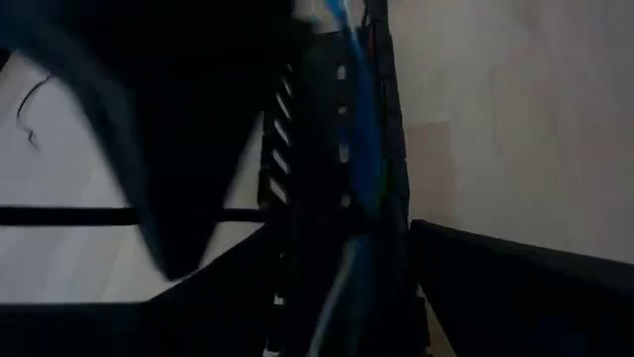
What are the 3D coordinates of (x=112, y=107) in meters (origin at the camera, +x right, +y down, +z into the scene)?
(-0.056, -0.020, 0.087)

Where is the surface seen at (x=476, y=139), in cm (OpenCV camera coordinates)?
(6.9, -1.8, 14.0)

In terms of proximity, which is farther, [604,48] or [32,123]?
[32,123]

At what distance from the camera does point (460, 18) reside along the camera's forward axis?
167 millimetres

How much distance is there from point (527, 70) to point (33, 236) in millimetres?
288

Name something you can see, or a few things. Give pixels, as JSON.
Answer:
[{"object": "small curled wire scrap", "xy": [24, 99]}, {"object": "blue wire", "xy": [359, 129]}]

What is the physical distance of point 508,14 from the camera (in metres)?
0.160

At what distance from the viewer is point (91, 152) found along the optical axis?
0.207m

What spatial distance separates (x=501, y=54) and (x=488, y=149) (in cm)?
5.2

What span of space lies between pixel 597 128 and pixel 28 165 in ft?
1.073

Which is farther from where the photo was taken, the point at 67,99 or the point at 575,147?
the point at 67,99

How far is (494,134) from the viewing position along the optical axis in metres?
0.138

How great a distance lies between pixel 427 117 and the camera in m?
0.150

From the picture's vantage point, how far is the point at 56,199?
0.198 metres

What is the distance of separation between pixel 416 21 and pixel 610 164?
0.370 ft

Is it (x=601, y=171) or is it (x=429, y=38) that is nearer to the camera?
(x=601, y=171)

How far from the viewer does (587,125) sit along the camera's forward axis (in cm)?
12.9

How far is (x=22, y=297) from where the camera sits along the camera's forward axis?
180 millimetres
